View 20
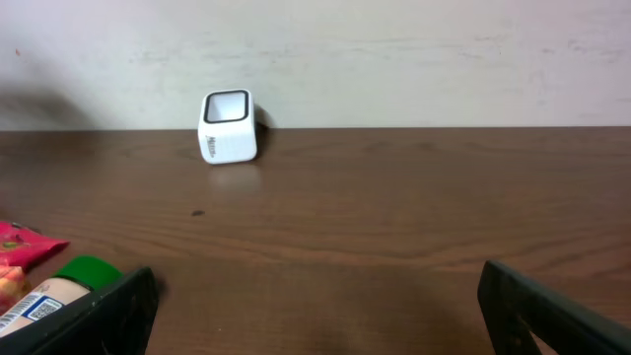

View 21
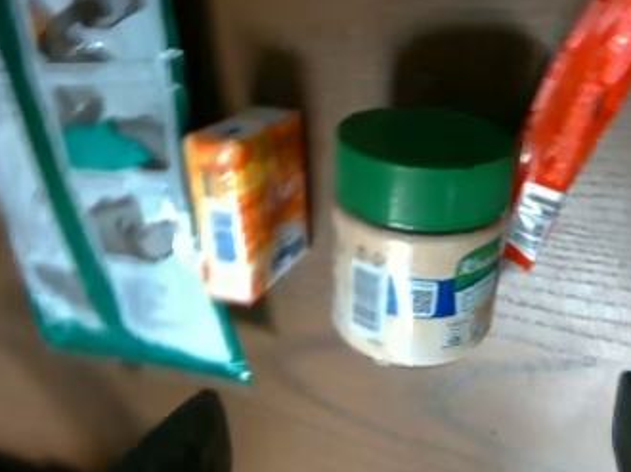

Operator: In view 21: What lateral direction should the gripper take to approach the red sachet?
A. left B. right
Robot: B
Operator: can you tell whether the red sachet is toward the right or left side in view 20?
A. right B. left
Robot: B
